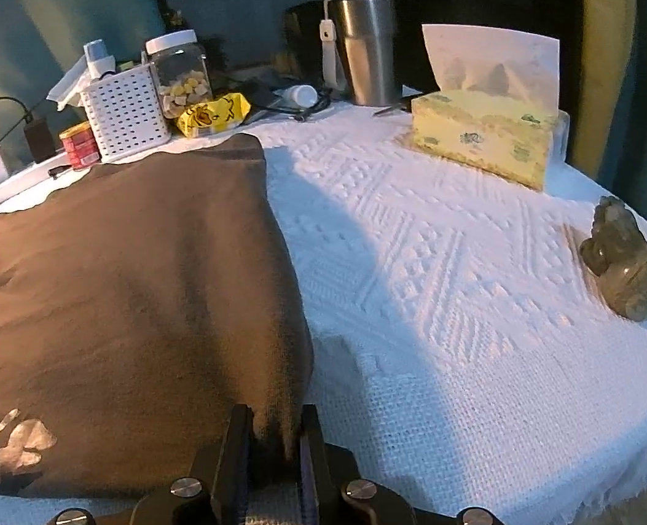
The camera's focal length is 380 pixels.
At what distance from the camera does pixel (475, 140) appear? Give it in cm.
=> I'd say 27.2 centimeters.
how far is it pixel (23, 406) to pixel (18, 353)
Give it in cm.
=> Straight line: 4.2 centimeters.
I need to know which is nearer the camera, pixel (509, 394) or pixel (565, 126).
=> Closer: pixel (509, 394)
dist pixel (565, 126) to pixel (451, 239)? Give it in cm.
=> Roughly 18.6 centimeters.
Compare the depth of pixel (147, 404) and pixel (18, 353). Which is farther?
=> The more distant is pixel (18, 353).
How far away from the viewer does pixel (23, 406) sit? Give it in cm.
=> Estimated at 12.5 centimeters.
Say the depth of pixel (451, 239). Give it in cm.
=> 21.1 centimeters from the camera.
